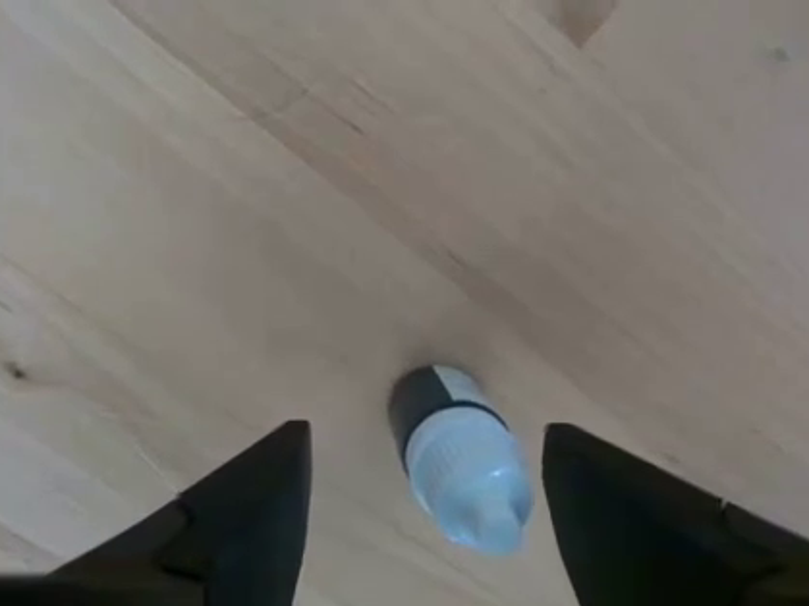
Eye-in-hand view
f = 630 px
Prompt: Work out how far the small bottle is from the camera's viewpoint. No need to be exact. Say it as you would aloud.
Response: four inches

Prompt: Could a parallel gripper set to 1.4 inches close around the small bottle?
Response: yes

